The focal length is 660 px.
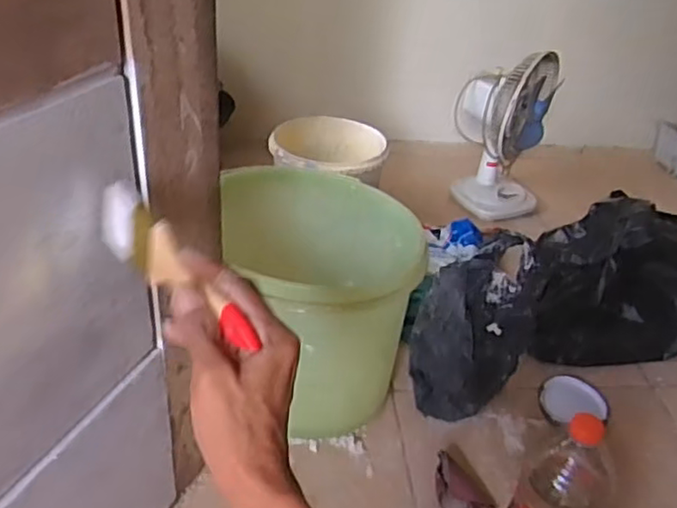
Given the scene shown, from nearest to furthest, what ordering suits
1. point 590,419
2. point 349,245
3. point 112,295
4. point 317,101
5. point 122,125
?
point 122,125 < point 112,295 < point 590,419 < point 349,245 < point 317,101

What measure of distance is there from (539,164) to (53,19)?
165.7cm

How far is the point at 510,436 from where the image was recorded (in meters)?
0.890

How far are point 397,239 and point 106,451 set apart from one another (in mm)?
450

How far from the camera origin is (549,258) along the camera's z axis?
45.17 inches

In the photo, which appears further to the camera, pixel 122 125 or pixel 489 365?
pixel 489 365

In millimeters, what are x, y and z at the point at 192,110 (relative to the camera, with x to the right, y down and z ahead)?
(-125, -123, 565)

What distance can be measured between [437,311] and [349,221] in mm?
173

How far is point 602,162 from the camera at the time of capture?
69.56 inches

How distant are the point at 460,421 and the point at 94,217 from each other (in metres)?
0.609

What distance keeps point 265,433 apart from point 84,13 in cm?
29.0

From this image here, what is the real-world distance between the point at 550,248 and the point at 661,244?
0.183 meters

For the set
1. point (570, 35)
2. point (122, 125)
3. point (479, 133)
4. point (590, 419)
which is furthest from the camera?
point (570, 35)

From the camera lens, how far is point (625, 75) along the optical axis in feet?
5.964

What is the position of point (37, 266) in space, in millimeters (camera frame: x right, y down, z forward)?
(-205, 9, 455)

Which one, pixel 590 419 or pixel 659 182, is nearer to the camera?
pixel 590 419

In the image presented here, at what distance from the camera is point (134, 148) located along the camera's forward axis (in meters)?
0.510

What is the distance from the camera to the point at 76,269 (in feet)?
1.619

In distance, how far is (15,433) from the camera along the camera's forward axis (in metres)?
0.487

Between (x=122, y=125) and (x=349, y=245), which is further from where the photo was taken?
(x=349, y=245)

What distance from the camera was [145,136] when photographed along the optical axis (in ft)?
1.682

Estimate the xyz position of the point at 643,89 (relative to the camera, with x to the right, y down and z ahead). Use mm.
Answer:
(847, -456, 1802)

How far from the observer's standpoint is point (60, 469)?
542 millimetres
